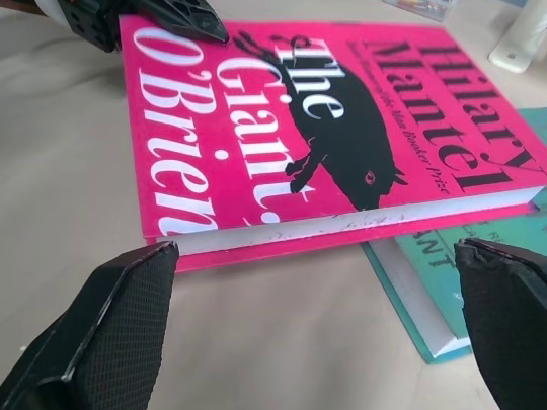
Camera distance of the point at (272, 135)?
approximately 207 millimetres

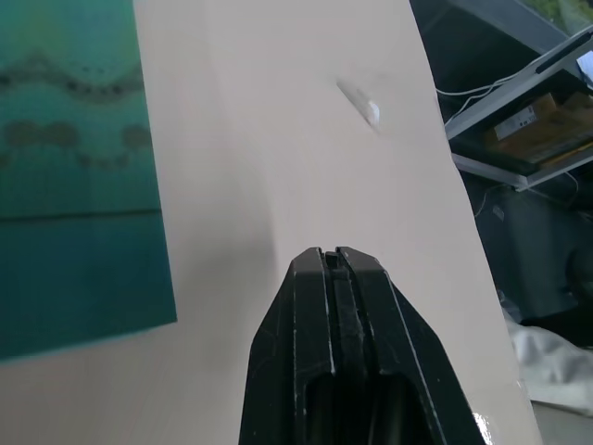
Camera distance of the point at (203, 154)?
approximately 134 millimetres

